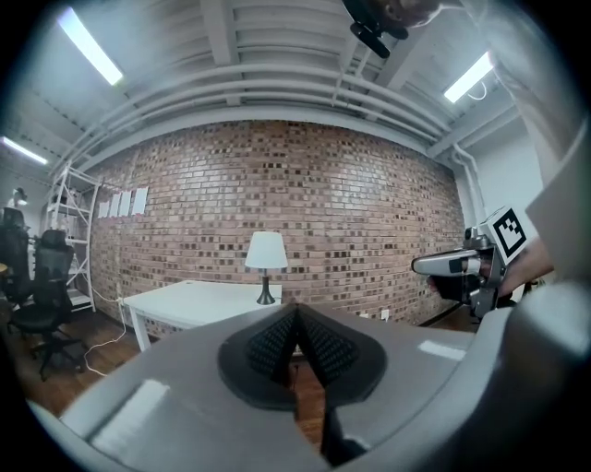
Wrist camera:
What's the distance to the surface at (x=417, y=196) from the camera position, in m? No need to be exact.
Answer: 1.31 meters
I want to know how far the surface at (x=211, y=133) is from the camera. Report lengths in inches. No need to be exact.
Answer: 44 inches
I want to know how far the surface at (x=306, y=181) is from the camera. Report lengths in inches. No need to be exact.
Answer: 46 inches
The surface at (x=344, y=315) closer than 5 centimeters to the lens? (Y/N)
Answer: N
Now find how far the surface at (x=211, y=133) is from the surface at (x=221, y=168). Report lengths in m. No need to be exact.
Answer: 0.50 meters
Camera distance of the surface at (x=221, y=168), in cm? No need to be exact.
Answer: 110 centimeters
